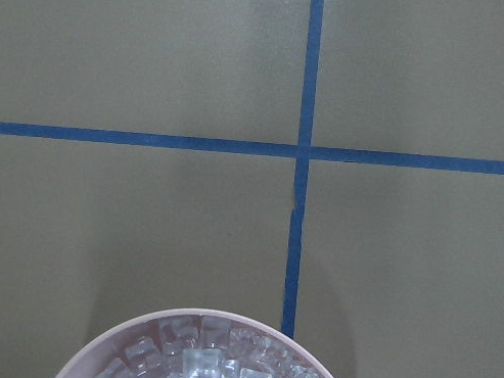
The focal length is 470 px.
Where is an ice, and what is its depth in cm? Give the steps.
Location: (201, 363)
Opposite edges: (183, 365), (222, 365)
Size in the image = 222 - 183 = 39 px
Physical size: about 2.4 cm
Depth = focal length * physical size / size in the image = 470 * 2.4 / 39 = 28.9 cm
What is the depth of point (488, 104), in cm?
35.8
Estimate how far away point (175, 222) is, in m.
0.372
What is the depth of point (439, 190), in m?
0.357
